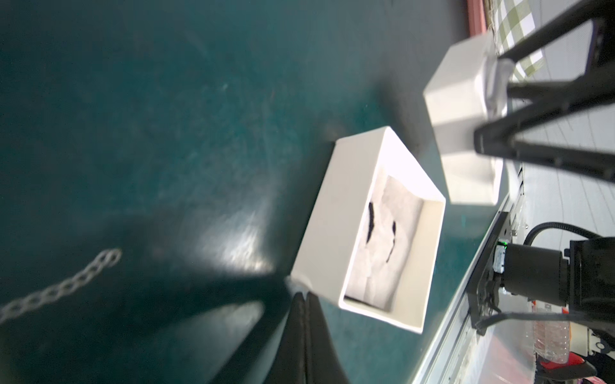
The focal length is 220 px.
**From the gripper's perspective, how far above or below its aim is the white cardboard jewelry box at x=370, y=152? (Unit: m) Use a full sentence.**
The up/down move of the end effector in its own frame that lines it up with the white cardboard jewelry box at x=370, y=152 is 0.057m up.

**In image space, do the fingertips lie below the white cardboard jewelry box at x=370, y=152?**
Yes.

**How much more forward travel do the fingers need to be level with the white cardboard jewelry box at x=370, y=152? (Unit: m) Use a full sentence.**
In the gripper's forward direction, the gap from the tips to the white cardboard jewelry box at x=370, y=152 measures 0.030m.

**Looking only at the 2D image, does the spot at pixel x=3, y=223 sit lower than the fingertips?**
No.

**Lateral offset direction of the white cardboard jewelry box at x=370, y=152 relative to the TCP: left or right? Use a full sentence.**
To line up with the white cardboard jewelry box at x=370, y=152, the gripper must shift right.

